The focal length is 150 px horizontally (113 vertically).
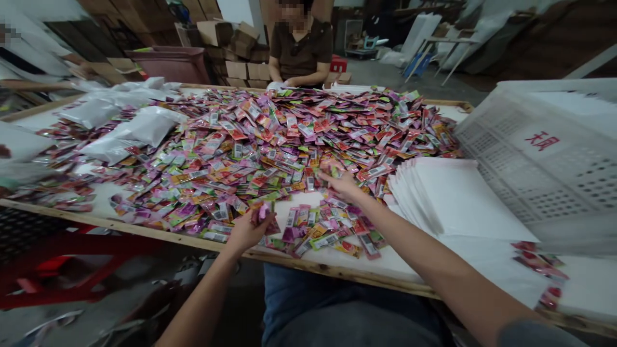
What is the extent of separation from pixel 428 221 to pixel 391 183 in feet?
0.512

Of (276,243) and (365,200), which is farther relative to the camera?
(276,243)

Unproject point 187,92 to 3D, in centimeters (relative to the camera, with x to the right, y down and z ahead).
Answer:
(-81.8, -77.0, 106.7)

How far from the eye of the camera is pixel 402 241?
257 millimetres

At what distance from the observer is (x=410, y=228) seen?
0.266m

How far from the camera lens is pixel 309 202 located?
0.465 meters

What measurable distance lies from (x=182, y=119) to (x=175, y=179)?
394mm

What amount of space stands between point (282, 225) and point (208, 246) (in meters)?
0.183

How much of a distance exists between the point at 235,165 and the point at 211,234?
249 millimetres

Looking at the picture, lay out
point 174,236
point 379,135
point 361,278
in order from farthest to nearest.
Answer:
point 379,135
point 174,236
point 361,278

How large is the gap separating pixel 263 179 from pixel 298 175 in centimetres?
11.9

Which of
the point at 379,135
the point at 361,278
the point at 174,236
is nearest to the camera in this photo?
the point at 361,278

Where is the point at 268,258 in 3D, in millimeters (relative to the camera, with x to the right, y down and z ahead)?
(-76, 247, 332)

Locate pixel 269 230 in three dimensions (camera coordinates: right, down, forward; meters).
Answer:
(-0.077, 0.170, 0.343)

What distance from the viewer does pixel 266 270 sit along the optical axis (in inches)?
17.28

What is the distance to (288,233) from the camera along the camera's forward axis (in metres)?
0.396

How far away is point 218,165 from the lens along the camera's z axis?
437mm

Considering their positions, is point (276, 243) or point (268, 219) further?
point (276, 243)

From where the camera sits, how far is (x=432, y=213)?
0.373m

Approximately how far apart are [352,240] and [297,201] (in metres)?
0.200

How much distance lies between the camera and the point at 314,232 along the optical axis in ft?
1.265

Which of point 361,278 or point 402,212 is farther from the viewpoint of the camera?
point 402,212

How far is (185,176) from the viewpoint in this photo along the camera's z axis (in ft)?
1.344
